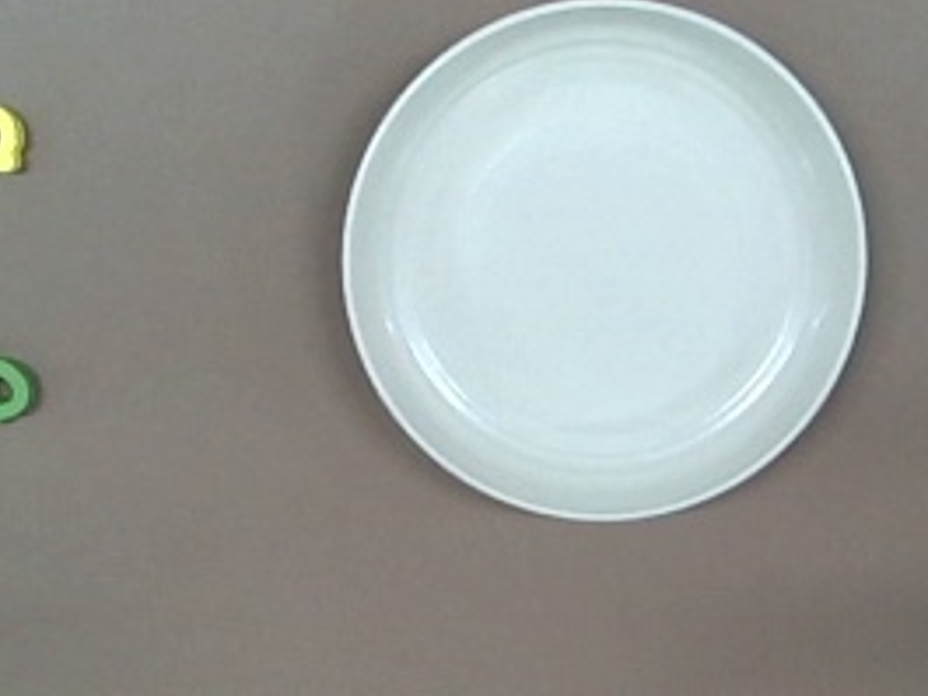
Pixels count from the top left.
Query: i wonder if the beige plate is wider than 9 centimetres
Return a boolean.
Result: True
